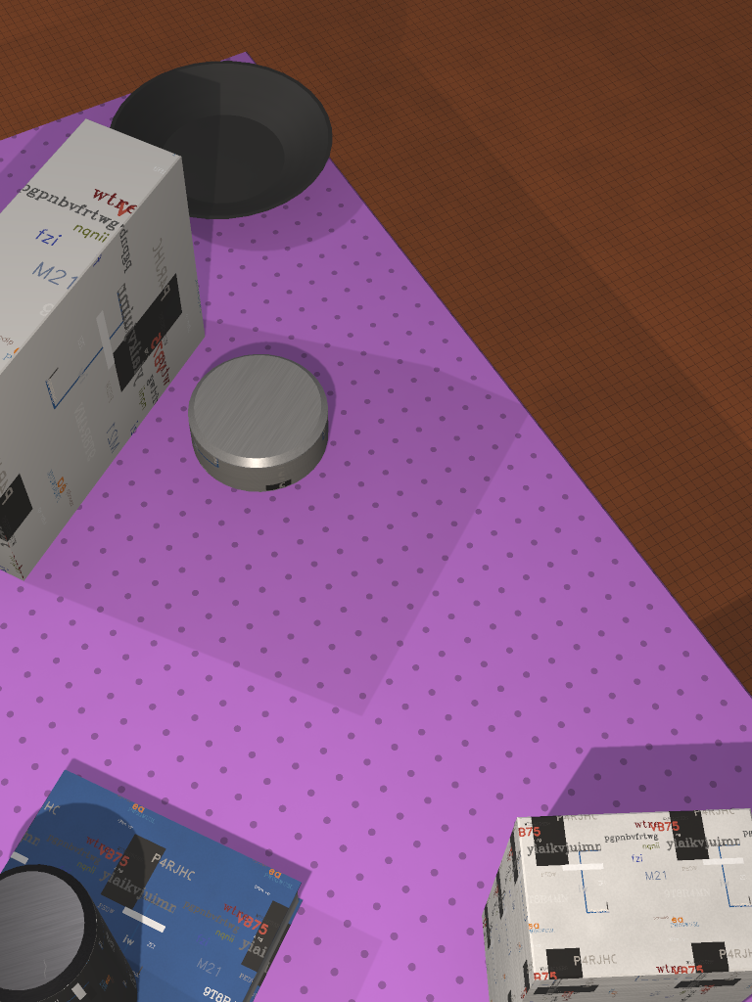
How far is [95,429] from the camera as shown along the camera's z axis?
0.78 meters

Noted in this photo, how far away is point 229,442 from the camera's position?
79.3 centimetres

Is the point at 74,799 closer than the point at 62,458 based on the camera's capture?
Yes

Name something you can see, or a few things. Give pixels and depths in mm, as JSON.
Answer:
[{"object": "plate", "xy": [232, 134], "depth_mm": 973}]

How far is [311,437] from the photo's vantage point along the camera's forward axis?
2.619ft

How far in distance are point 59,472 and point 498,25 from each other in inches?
58.78

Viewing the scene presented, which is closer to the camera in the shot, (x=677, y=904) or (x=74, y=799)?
(x=677, y=904)

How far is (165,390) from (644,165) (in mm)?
1213

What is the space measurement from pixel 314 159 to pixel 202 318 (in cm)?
16.1

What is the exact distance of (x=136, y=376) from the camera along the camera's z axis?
80.6 centimetres

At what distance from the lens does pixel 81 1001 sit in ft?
1.75

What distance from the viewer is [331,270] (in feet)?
2.99

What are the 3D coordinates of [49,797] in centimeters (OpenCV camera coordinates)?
(-16.6, 15.1, 67.8)

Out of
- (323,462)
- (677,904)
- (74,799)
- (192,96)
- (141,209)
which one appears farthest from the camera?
(192,96)

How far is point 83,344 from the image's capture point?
0.73m

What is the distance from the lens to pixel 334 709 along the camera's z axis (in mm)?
743

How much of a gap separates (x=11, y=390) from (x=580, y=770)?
363mm

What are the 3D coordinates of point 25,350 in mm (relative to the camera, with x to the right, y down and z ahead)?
(-177, -76, 674)
